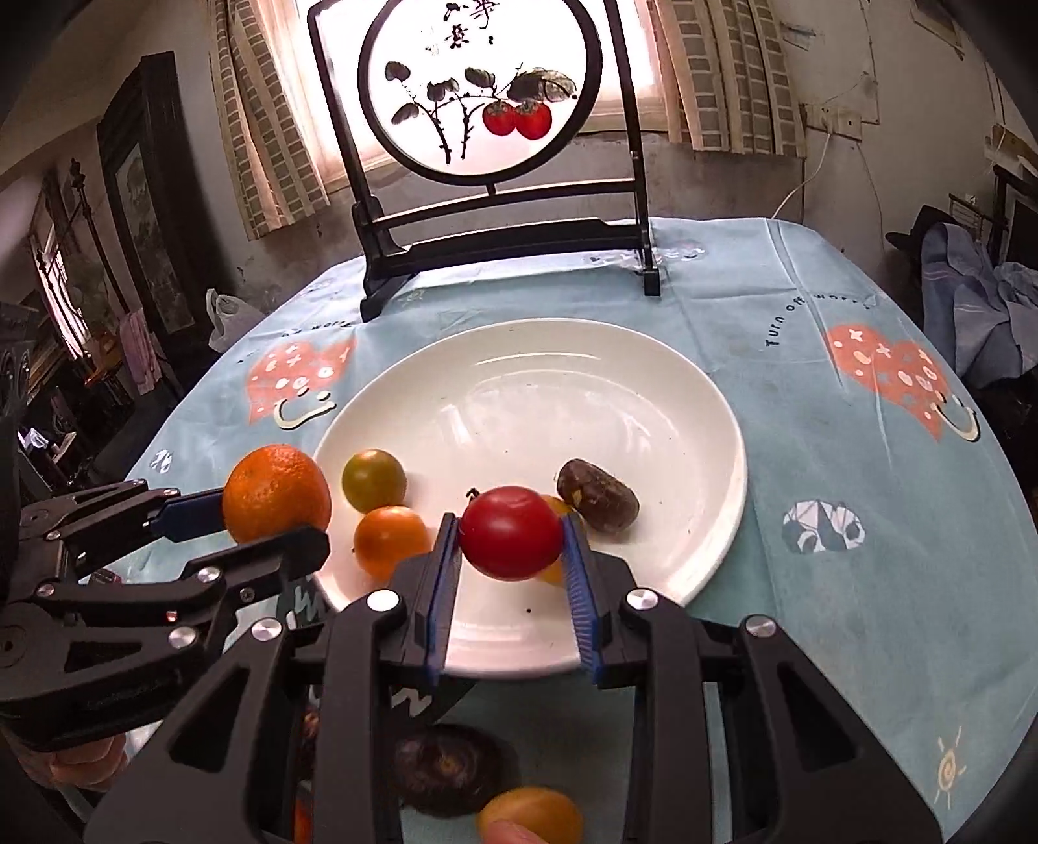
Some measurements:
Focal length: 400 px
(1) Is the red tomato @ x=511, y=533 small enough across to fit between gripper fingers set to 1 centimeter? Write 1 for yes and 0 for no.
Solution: 0
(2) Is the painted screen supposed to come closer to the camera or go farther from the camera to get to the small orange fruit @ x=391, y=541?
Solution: closer
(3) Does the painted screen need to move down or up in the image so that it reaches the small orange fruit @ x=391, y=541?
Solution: down
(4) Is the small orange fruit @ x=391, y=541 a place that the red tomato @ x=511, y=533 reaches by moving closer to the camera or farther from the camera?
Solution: farther
